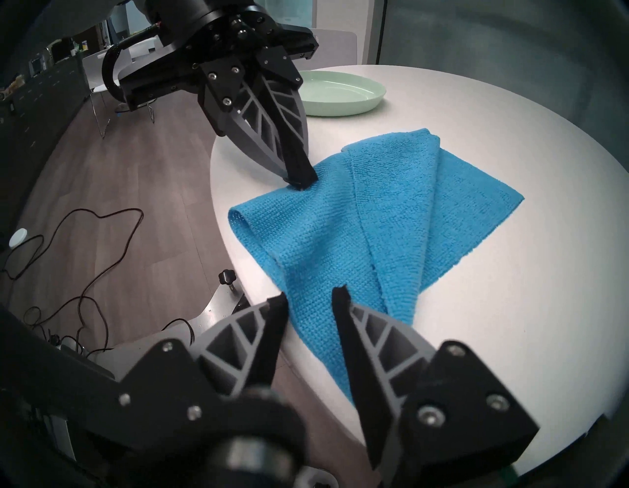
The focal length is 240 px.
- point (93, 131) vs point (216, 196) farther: point (93, 131)
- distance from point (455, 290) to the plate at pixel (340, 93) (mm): 351
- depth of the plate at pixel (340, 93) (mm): 363
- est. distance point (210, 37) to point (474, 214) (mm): 219
